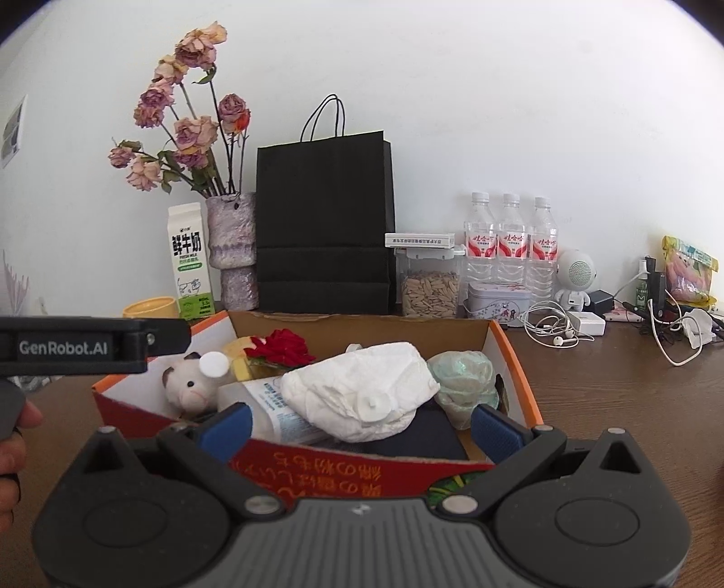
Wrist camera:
Of the two, the spot at column 614, row 420 and the box @ column 353, row 475, which one is farther back?
The spot at column 614, row 420.

Of the two, the spot at column 622, row 361 and the spot at column 359, row 250, which one is farther back?
The spot at column 359, row 250.

Of the two, the spot at column 648, row 254 and the spot at column 571, row 77, which one is farther back?
The spot at column 648, row 254.

